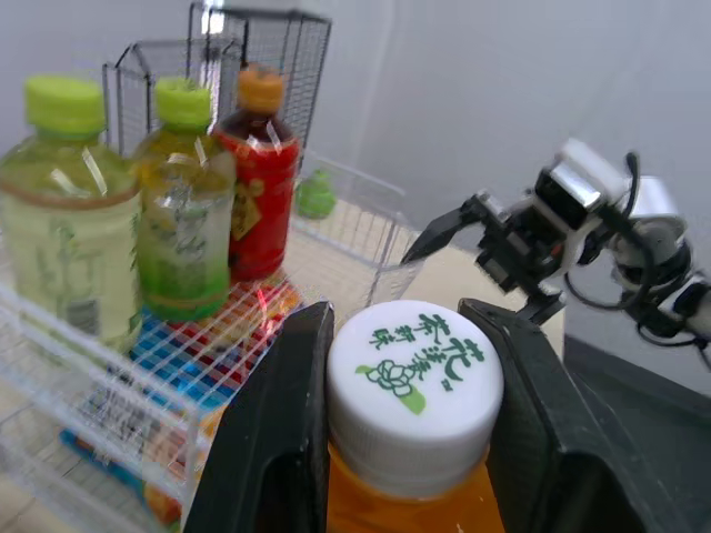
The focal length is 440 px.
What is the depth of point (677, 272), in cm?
35.6
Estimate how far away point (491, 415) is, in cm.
7.0
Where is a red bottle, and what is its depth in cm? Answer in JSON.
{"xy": [264, 149], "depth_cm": 29.0}
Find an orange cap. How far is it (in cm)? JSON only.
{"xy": [260, 86], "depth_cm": 27.6}
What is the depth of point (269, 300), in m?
0.393
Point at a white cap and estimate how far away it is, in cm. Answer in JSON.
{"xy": [416, 378], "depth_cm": 7.4}
